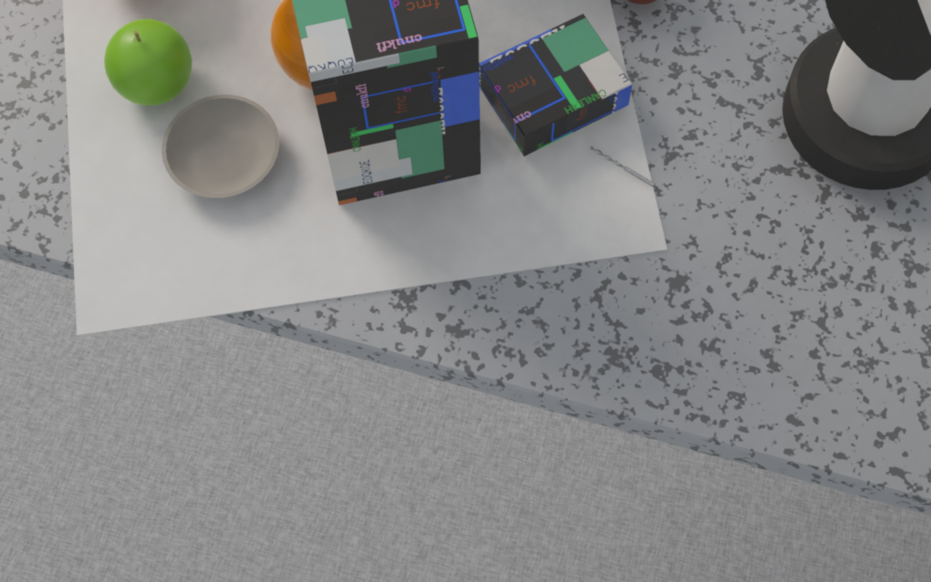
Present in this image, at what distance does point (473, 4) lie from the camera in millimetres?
1020

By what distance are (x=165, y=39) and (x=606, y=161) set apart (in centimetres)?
31.7

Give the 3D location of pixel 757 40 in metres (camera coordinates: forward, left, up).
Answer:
(1.005, -0.213, 0.183)

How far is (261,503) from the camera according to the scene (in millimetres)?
1744

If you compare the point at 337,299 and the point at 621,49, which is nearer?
the point at 337,299

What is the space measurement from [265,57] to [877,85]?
1.409 ft

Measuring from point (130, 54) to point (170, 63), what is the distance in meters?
0.03

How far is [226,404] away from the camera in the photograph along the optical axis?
179.6 cm

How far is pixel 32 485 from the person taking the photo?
5.768 ft

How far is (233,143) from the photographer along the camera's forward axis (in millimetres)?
973

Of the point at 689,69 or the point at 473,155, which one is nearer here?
the point at 473,155

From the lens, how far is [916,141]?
3.052ft

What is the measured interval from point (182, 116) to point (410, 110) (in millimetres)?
196

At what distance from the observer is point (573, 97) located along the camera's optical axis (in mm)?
953

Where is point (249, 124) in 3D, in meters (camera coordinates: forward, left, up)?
(0.976, 0.153, 0.118)

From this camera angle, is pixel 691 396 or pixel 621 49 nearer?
pixel 691 396

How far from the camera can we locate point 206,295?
0.93 meters
